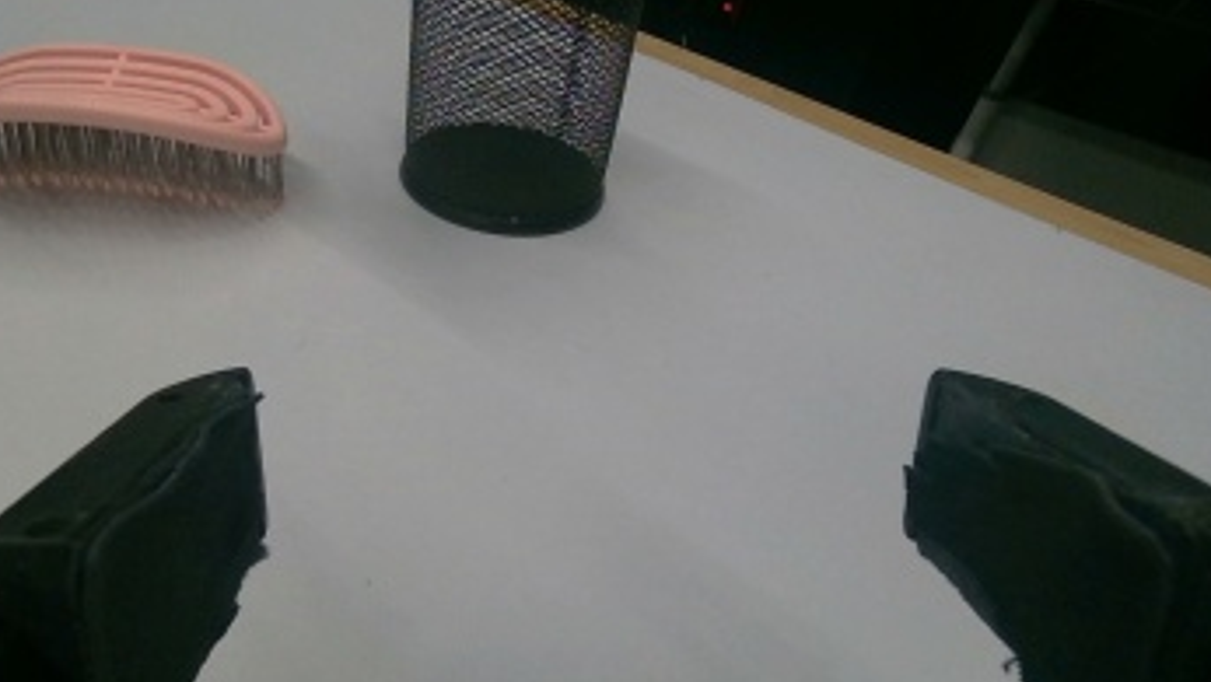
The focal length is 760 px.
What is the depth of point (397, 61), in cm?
40.0
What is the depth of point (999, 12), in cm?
136.3
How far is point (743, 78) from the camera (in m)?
0.51
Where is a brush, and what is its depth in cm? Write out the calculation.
Pixel: (96, 124)
Edge pixels: (28, 185), (37, 52)
Apparent size = √((37 − 28)² + (185 − 52)²) = 133 px
Actual size ≈ 4.6 cm
Depth = focal length × actual size / apparent size = 760 × 4.6 / 133 = 26.3 cm
